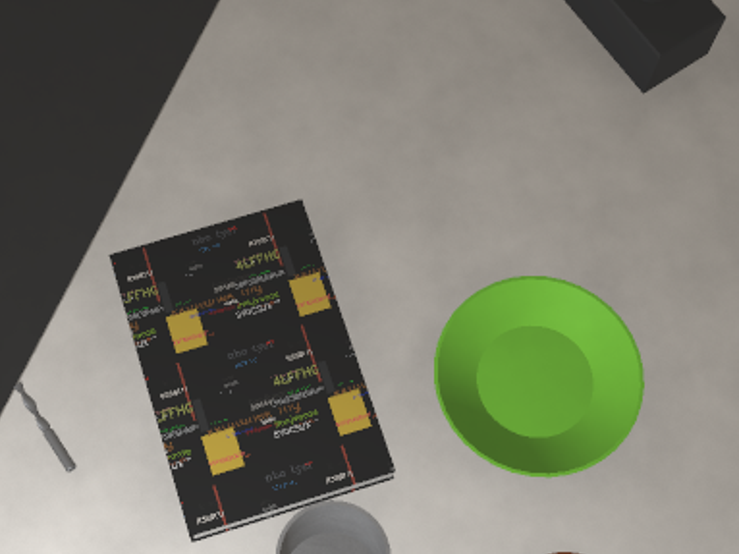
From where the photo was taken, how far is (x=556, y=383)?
1098 millimetres

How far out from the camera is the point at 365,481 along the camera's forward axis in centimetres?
105.5

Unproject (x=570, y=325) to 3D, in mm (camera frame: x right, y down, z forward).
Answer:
(158, 38, 1111)

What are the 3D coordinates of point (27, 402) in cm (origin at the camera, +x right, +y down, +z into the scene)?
(-26.3, 9.7, 107.2)

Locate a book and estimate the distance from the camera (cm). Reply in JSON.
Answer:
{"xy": [249, 369], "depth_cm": 107.1}

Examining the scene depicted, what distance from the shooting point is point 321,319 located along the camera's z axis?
3.568 ft

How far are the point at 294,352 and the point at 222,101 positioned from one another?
0.24 metres

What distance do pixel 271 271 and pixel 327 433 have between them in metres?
0.14

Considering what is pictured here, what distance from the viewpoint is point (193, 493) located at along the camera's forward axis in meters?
1.03

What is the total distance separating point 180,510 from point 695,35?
560 millimetres

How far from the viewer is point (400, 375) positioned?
3.605 feet

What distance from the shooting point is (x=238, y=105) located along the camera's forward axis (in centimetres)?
117.9

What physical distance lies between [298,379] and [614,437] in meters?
0.24

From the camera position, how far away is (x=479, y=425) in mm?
1075

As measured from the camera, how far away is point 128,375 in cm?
109.0
